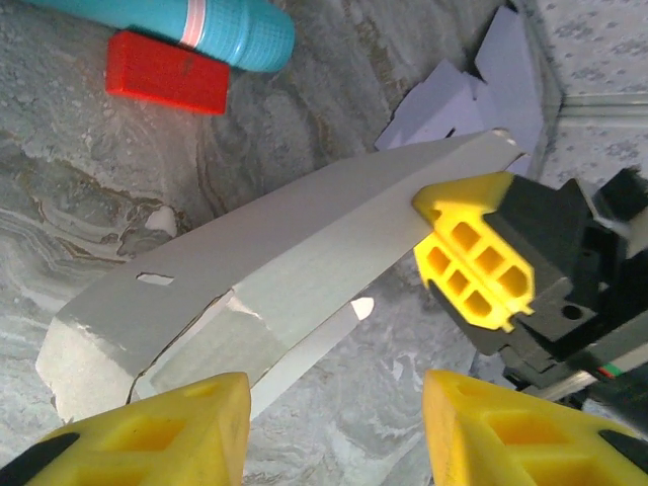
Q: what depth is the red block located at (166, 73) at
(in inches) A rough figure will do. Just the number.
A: 8
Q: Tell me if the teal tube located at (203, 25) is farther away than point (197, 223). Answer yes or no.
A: no
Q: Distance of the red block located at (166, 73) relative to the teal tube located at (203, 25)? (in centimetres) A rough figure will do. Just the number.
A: 3
